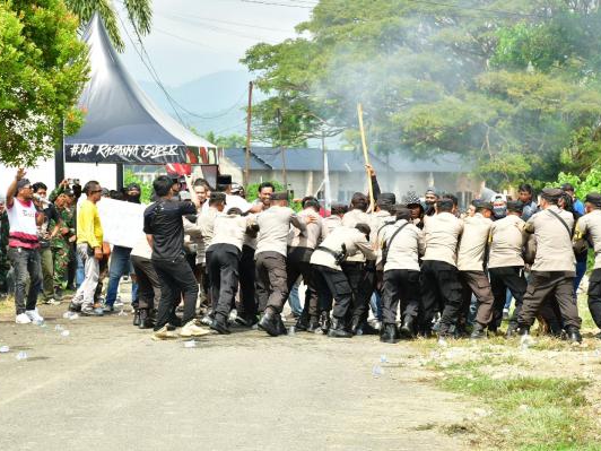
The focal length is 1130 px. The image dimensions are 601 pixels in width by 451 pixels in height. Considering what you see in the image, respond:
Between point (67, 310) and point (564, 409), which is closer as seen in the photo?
point (564, 409)

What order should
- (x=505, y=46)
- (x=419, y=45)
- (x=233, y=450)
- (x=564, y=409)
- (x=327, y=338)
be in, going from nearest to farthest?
(x=233, y=450)
(x=564, y=409)
(x=327, y=338)
(x=505, y=46)
(x=419, y=45)

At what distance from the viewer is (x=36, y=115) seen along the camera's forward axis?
62.1ft

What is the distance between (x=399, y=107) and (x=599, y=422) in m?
36.3

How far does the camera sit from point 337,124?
4865 cm

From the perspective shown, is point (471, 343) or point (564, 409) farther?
point (471, 343)

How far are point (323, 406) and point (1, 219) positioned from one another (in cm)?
916

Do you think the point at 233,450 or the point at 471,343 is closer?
the point at 233,450

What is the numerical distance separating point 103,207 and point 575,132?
92.2 feet

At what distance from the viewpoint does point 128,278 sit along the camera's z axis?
78.5 feet

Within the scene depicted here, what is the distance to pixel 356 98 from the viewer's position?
147 feet

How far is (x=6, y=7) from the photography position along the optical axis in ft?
57.2

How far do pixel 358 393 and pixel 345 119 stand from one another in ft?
126

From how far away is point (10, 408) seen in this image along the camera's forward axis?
28.4 ft

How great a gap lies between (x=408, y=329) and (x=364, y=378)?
331cm

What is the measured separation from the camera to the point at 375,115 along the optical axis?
44.5m

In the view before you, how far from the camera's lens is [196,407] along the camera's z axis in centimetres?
876

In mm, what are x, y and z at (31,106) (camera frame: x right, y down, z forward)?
(-4364, -1921, 18279)

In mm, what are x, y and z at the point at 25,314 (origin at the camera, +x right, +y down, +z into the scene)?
(-3600, 1168, 14769)

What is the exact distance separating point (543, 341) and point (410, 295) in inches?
69.4

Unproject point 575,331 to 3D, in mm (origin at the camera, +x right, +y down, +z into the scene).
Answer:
(3179, 1227, 13022)

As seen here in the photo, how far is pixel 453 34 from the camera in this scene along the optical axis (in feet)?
142

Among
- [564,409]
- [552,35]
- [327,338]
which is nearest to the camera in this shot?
[564,409]
